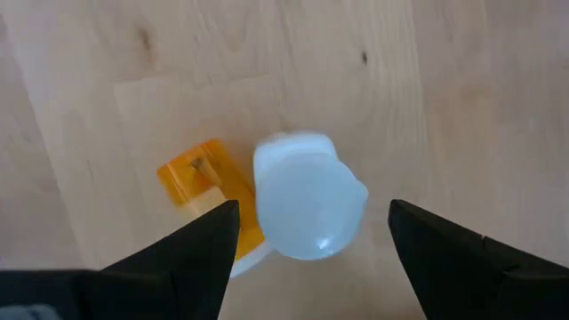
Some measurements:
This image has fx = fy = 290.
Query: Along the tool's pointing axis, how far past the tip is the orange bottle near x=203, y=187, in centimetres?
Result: 3.8 cm
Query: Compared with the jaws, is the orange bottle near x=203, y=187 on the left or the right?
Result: left
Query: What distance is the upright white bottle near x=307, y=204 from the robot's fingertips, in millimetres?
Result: 6 mm
